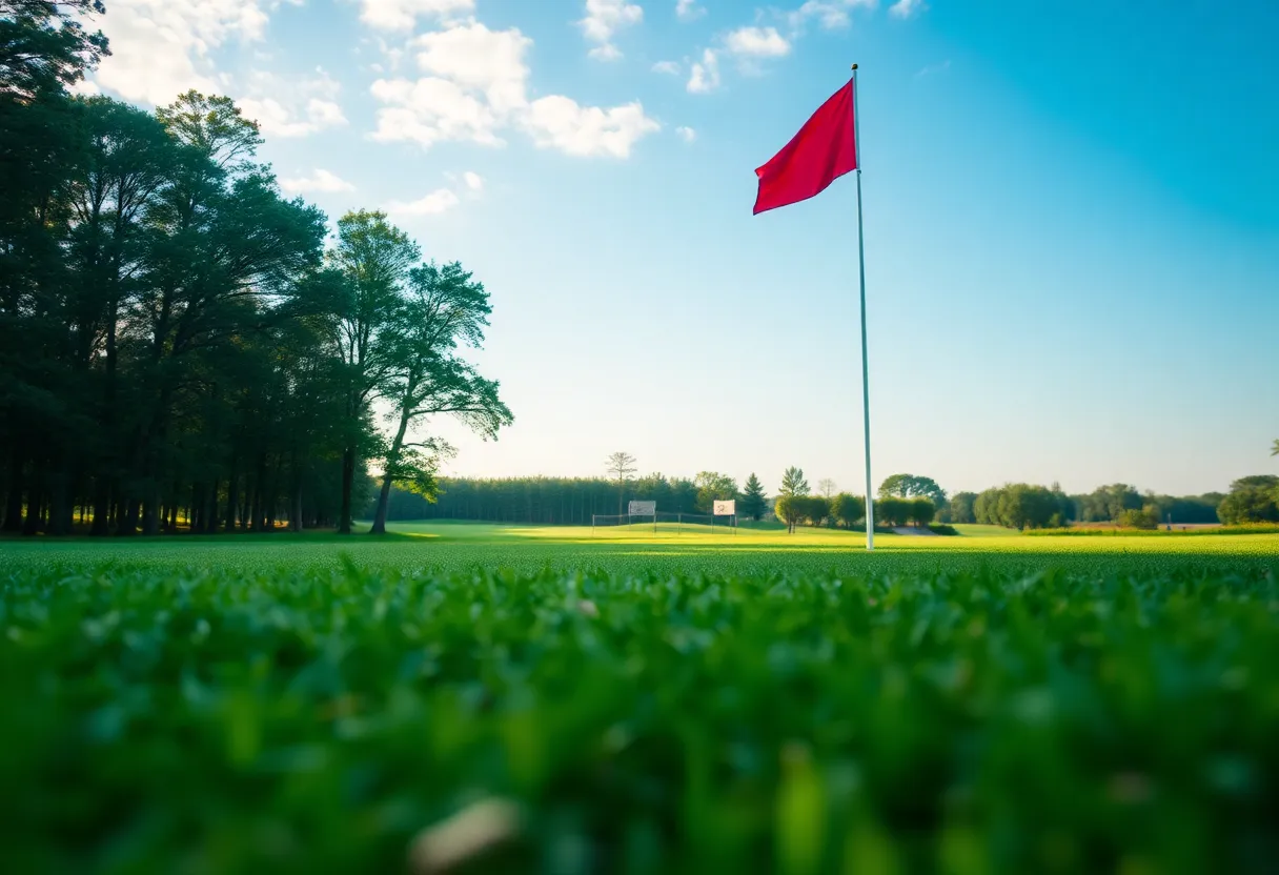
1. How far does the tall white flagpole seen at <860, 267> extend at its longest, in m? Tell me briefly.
Roughly 2.2 m at its longest.
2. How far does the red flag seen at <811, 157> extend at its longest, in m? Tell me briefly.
Roughly 0.7 m at its longest.
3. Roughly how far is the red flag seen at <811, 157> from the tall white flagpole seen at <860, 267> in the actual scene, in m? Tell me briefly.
Roughly 0.5 m.
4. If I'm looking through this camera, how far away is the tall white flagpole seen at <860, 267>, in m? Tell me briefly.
3.8 m or so.
